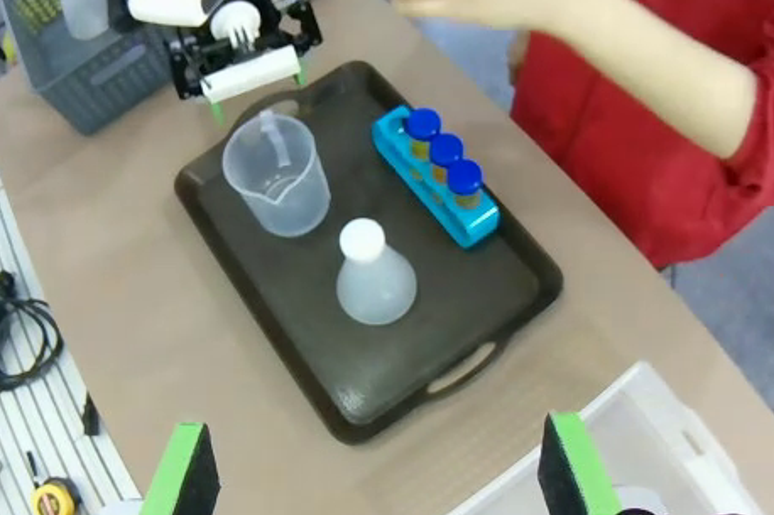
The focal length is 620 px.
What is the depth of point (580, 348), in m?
0.612
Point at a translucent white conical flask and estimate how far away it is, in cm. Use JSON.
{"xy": [377, 277], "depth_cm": 55.8}
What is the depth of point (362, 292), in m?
0.586
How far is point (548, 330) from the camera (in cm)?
62.3
